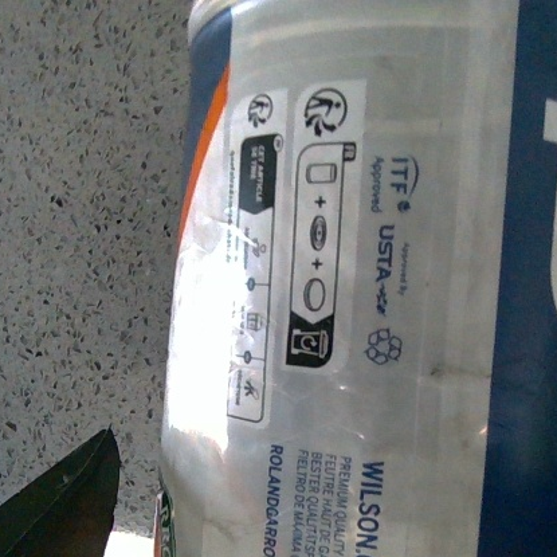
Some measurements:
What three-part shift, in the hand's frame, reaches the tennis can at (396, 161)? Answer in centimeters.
0.6 cm right, 5.4 cm up and 0.7 cm back in the gripper frame.
